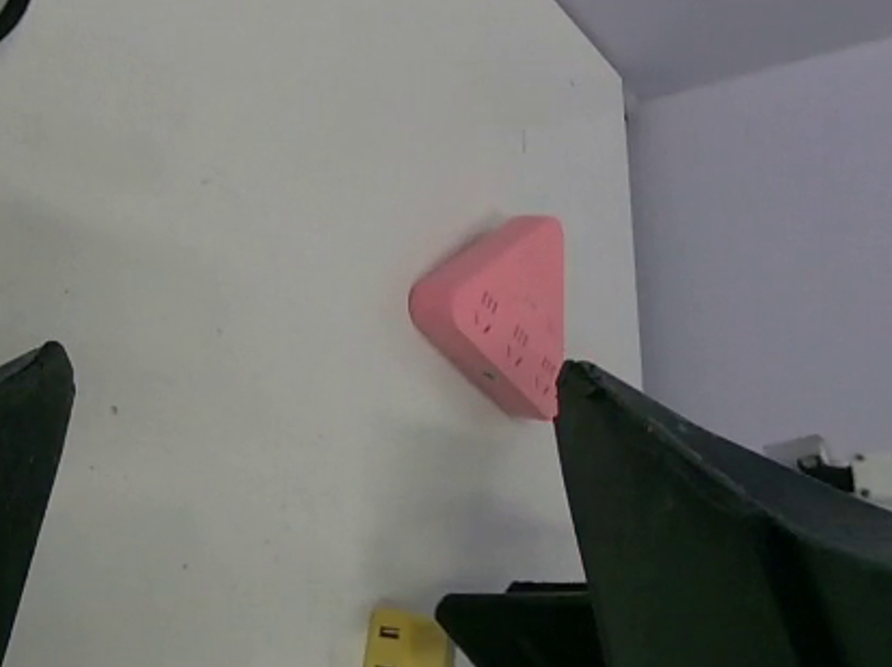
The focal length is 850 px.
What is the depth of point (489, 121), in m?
0.609
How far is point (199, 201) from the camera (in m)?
0.368
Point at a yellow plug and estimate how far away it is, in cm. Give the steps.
Pixel: (407, 665)
Edges: (365, 650), (453, 663)
Span in the image = sqrt((453 - 365)^2 + (663 - 650)^2) = 89 px
Physical span: about 4.4 cm
Depth = focal length * physical span / span in the image = 850 * 4.4 / 89 = 42.0 cm
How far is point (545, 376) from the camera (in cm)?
55.1
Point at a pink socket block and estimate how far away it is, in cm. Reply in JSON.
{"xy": [489, 305], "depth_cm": 49.8}
